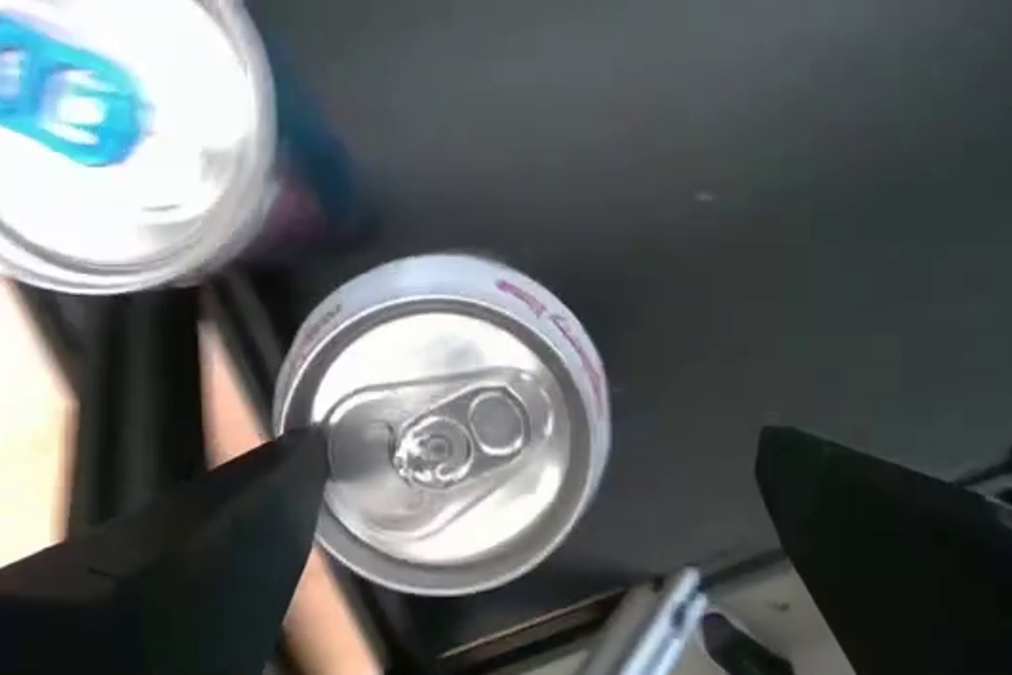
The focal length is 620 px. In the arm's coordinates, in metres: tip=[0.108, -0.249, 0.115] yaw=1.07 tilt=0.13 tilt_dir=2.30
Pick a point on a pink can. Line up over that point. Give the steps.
Pink can: at (436, 451)
Spot straight below the gripper: (537, 456)
Offset right in the picture ~ -0.018 m
Offset up in the picture ~ 0.004 m
Picture right, in the arm's axes = (cos(yaw), sin(yaw)) = (cos(1.07), sin(1.07)) = (0.480, 0.877)
Picture up, in the arm's axes = (-sin(yaw), cos(yaw)) = (-0.877, 0.480)
Move = offset right * picture right + offset up * picture up = -0.018 * (0.480, 0.877) + 0.004 * (-0.877, 0.480) = (-0.012, -0.014) m
New position = tip + move = (0.108, -0.249) + (-0.012, -0.014) = (0.096, -0.263) m
Distance to move = sqrt((-0.012)**2 + (-0.014)**2) = 0.018 m
Lined up already (within 0.02 m)? 0.018 < 0.02, so yes
